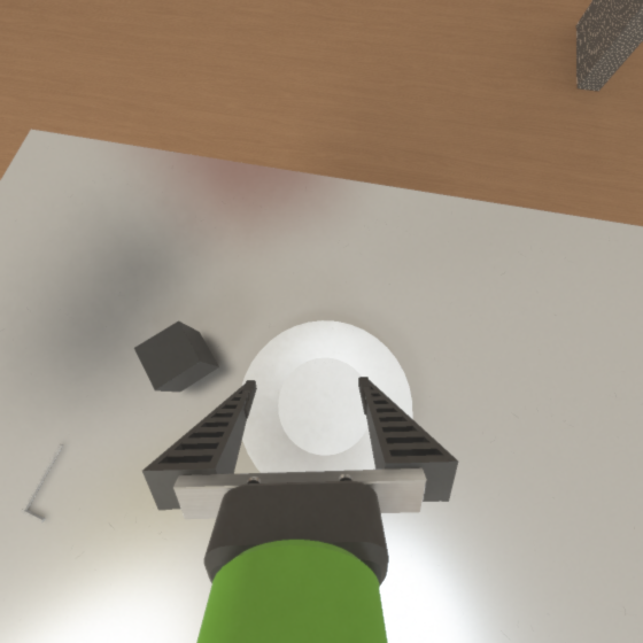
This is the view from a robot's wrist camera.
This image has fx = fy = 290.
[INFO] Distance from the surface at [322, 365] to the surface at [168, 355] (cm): 13.2 cm
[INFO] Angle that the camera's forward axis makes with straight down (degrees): 15 deg
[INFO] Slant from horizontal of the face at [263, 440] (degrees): 14 deg
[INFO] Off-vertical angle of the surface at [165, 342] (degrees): 90 deg
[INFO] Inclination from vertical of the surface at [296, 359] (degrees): 64 deg
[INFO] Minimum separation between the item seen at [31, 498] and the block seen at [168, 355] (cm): 11.0 cm
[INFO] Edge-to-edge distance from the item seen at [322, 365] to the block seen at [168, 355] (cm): 3.1 cm
